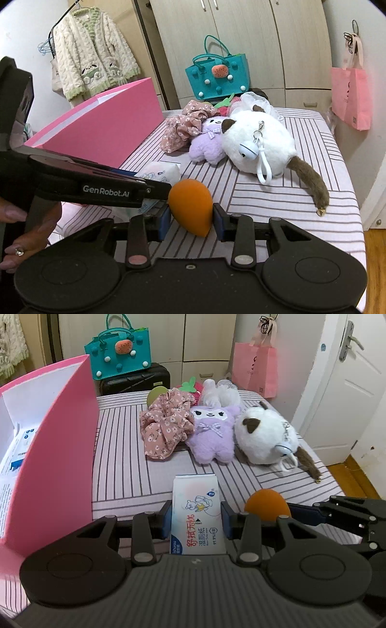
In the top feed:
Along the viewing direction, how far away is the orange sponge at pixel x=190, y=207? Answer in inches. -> 5.6 in
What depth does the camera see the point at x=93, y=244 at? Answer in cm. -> 6.6 cm
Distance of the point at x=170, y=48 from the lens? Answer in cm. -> 90.5 cm
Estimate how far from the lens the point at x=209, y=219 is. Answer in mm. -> 144 mm
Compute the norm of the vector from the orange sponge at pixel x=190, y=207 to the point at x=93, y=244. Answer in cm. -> 8.7 cm
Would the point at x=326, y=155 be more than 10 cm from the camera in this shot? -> yes
